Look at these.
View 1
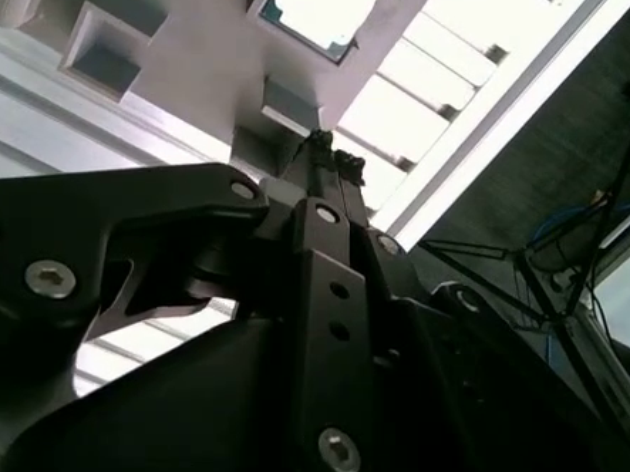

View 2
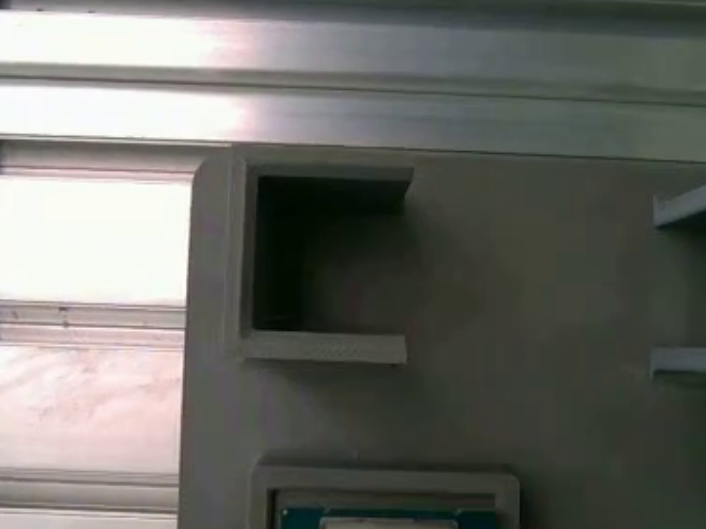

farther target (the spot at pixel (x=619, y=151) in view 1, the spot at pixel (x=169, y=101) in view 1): the spot at pixel (x=619, y=151) in view 1
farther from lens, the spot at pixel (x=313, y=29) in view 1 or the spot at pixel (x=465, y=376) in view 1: the spot at pixel (x=313, y=29) in view 1
